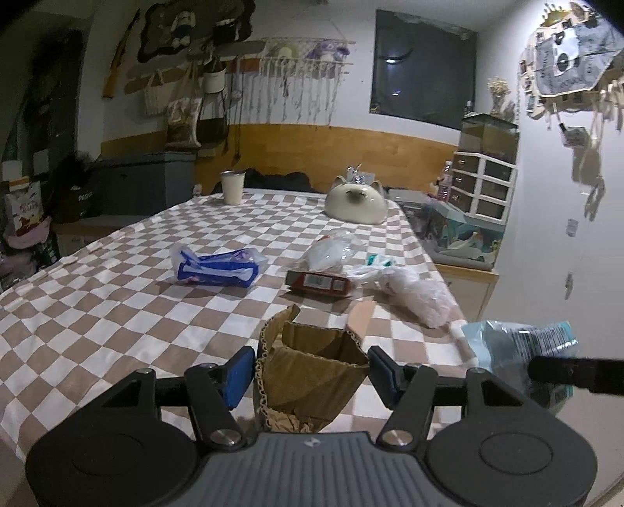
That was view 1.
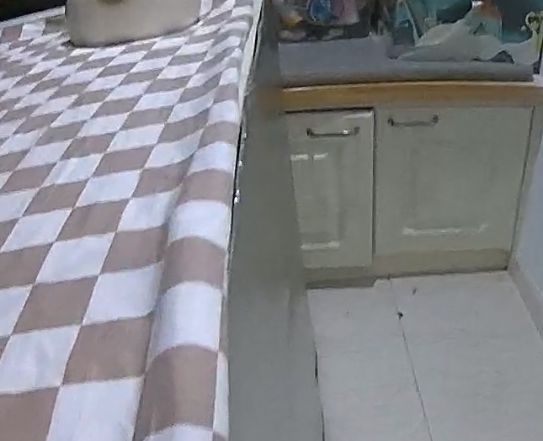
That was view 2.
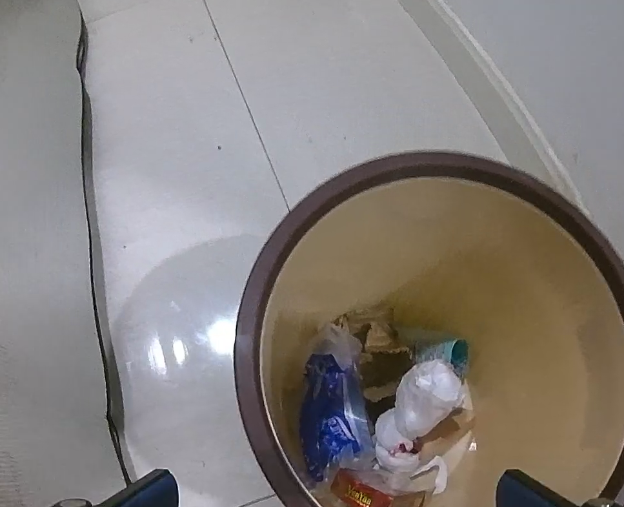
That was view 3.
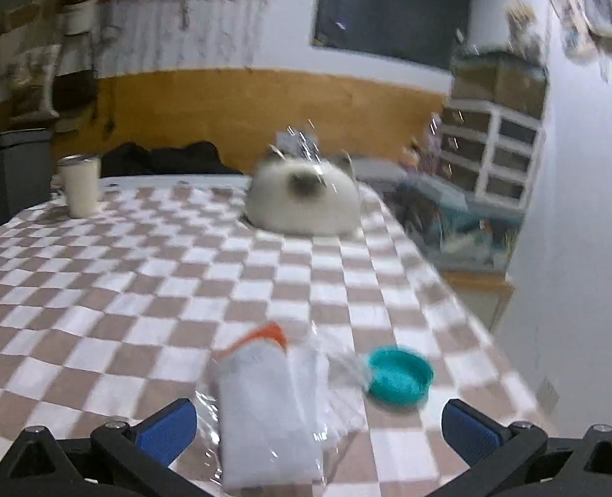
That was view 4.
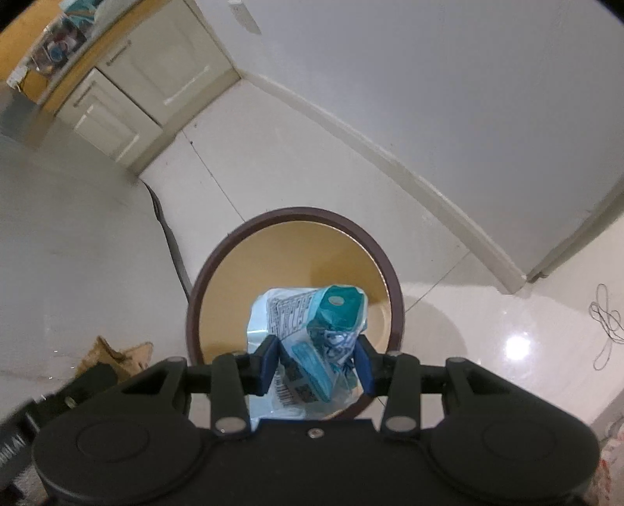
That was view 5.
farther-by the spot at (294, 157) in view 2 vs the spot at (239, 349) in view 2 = 105 cm
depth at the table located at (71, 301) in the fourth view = 33 cm
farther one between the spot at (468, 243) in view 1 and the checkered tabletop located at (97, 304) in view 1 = the spot at (468, 243) in view 1
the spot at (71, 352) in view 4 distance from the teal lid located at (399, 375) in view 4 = 27 cm
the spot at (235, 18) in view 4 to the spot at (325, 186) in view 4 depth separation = 77 cm
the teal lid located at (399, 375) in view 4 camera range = 26 cm
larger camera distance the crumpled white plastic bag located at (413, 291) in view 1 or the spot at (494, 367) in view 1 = the crumpled white plastic bag located at (413, 291) in view 1
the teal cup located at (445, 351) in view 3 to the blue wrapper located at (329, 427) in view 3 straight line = 13 cm
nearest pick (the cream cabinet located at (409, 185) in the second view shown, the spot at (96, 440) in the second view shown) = the spot at (96, 440) in the second view shown
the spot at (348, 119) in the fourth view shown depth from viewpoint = 148 cm
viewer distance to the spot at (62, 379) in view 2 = 25 cm
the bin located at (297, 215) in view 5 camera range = 32 cm
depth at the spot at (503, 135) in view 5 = 24 cm
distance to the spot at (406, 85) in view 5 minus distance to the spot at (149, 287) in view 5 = -22 cm
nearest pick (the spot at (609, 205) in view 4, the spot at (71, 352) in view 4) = the spot at (71, 352) in view 4
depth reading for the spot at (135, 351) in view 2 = 26 cm
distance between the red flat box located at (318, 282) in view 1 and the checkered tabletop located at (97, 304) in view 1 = 31 cm
